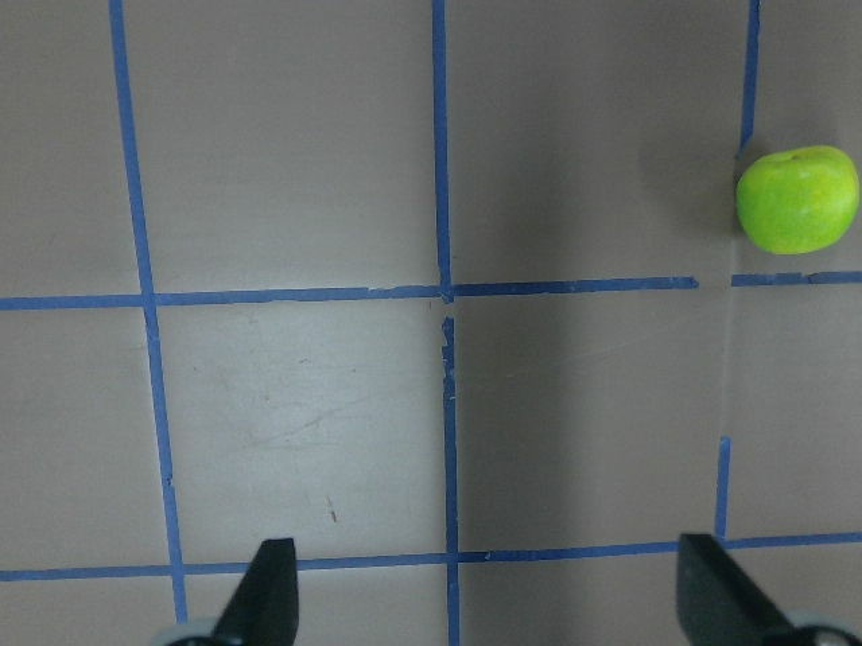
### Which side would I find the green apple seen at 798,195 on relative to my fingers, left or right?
Right.

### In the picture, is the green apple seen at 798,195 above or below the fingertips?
Above.

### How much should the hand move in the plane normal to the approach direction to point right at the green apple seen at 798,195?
24.1cm right; 11.6cm up.

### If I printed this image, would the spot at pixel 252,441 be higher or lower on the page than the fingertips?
Higher.

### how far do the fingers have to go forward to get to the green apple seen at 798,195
29.5cm.

